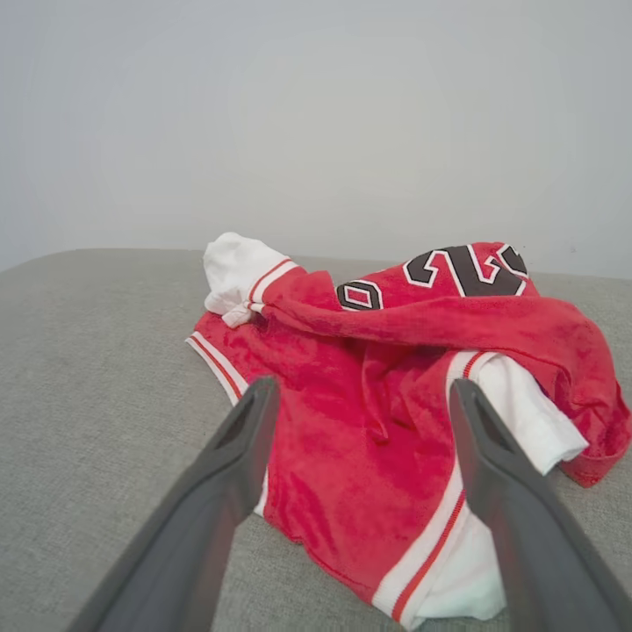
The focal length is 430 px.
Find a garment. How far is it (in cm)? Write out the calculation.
Location: (381, 374)
Edges: (275, 526), (499, 244)
Size in the image = sqrt((499 - 275)^2 + (526 - 244)^2) = 360 px
Real size ≈ 21.4 cm
Depth = focal length * real size / size in the image = 430 * 21.4 / 360 = 25.6 cm
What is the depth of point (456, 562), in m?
0.17
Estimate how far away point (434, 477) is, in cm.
20.7
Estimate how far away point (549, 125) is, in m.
0.55
